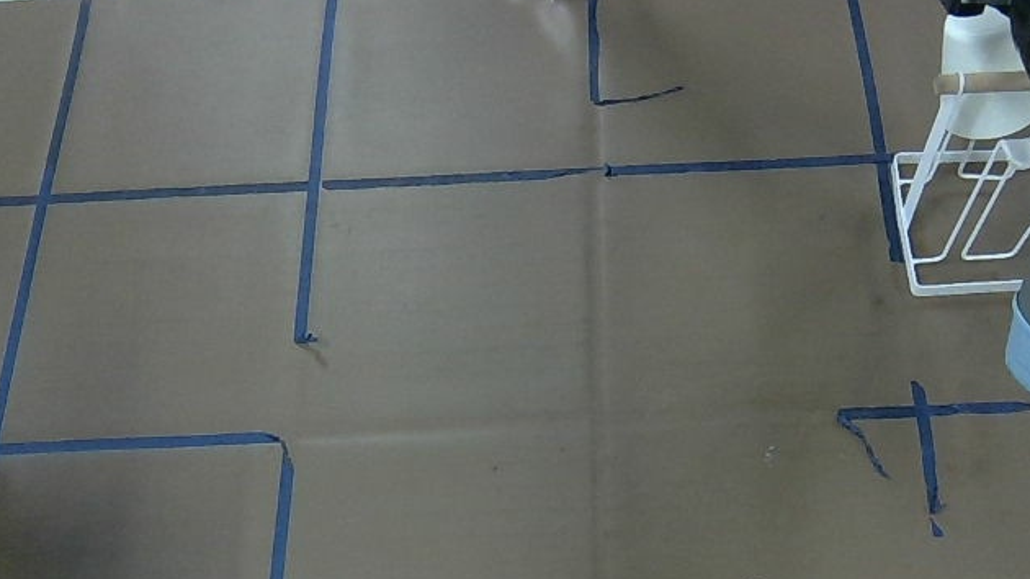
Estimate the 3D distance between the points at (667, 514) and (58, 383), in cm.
50.7
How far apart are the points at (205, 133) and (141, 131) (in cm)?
5.9
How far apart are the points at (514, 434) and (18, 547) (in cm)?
38.6
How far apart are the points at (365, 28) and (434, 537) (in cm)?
51.3
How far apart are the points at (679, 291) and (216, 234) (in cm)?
40.0
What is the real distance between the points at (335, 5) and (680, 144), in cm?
36.7
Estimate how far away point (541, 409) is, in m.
0.89
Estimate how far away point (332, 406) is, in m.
0.91
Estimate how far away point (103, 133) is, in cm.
103.4
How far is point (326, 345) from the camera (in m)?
0.93
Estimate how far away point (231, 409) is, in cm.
90.8
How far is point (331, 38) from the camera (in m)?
1.06
